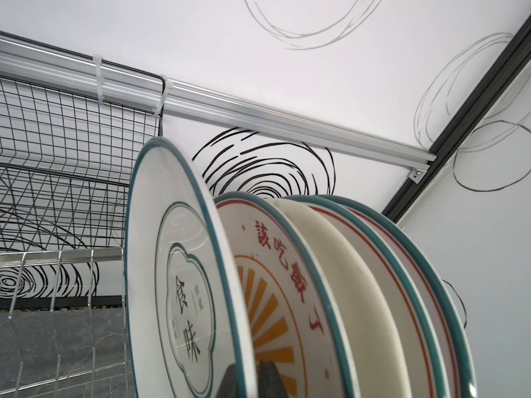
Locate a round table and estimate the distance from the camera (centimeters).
not in view
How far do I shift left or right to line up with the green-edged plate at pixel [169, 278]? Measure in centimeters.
left by 5.0
